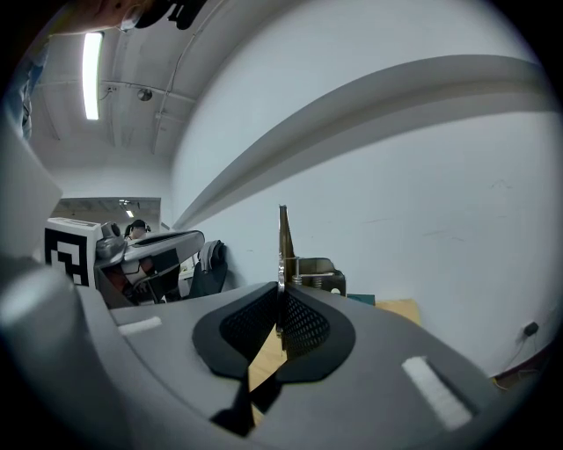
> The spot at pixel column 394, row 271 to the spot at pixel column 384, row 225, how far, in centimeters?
16.9 cm
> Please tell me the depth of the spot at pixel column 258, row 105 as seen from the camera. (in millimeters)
549 mm
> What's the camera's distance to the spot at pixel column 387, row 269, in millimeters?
387 mm
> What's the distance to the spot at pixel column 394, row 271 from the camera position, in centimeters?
37.1 cm
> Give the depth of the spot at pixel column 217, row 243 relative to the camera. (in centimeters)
101.9 cm
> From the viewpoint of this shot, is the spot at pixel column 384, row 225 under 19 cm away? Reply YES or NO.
NO
